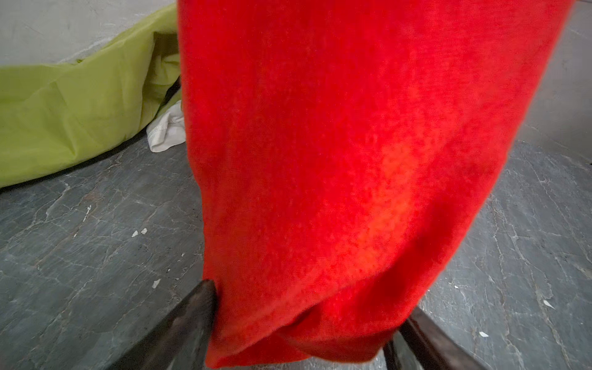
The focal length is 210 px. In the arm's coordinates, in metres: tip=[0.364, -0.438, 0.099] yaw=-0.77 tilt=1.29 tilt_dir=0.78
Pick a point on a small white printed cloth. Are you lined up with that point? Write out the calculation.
Small white printed cloth: at (166, 128)
Going straight down, the gripper lands at: (286, 341)
Offset right in the picture ≈ -0.165 m
Offset up in the picture ≈ 0.210 m
Picture right, in the arm's axes = (cos(yaw), sin(yaw)) = (cos(-0.77), sin(-0.77)) = (0.718, -0.696)
Picture up, in the arm's axes = (-sin(yaw), cos(yaw)) = (0.696, 0.718)
Move = offset right × picture right + offset up × picture up = -0.165 × (0.718, -0.696) + 0.210 × (0.696, 0.718) = (0.028, 0.266) m
Goal = tip + move = (0.364, -0.438) + (0.028, 0.266) = (0.392, -0.172) m
Distance to move = √(0.028² + 0.266²) = 0.267 m
Lined up (within 0.02 m)? 0.267 ≥ 0.02, so no
